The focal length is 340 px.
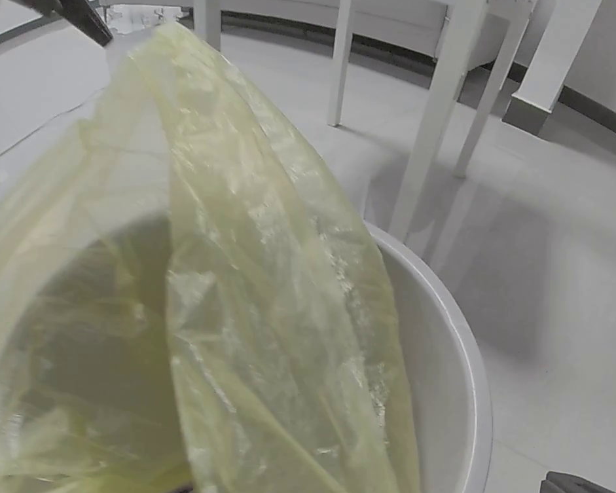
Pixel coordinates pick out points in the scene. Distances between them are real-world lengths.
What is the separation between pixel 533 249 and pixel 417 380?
1.744 ft

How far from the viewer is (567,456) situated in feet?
0.915

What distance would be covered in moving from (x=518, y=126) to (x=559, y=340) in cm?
86.4

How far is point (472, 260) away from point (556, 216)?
325mm

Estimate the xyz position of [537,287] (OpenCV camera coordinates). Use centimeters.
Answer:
(37.9, 5.7, 48.0)

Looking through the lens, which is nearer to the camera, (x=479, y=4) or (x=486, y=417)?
(x=486, y=417)

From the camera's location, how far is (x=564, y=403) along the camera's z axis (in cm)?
33.0

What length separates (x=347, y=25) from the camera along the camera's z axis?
66.8cm

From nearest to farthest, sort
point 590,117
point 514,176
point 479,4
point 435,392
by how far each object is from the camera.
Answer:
point 435,392, point 479,4, point 514,176, point 590,117

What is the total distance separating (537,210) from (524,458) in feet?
1.826

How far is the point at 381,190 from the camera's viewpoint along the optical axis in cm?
64.7

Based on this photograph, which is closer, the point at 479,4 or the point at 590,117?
the point at 479,4

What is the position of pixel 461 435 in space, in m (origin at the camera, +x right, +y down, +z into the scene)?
(0.062, 0.078, 0.117)

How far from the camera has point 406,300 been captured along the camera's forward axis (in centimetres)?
17.6

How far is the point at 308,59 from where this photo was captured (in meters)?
1.278

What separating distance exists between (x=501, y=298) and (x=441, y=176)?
340 millimetres

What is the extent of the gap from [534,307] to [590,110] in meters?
1.529

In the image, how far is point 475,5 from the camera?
0.244 meters

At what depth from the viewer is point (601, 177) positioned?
2.744 ft

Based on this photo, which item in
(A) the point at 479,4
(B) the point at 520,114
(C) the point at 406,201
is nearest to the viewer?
(A) the point at 479,4

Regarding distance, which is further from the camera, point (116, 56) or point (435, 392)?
point (116, 56)

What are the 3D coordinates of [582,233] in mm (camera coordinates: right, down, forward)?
(602, -55, 606)

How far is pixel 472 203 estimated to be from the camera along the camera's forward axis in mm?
640
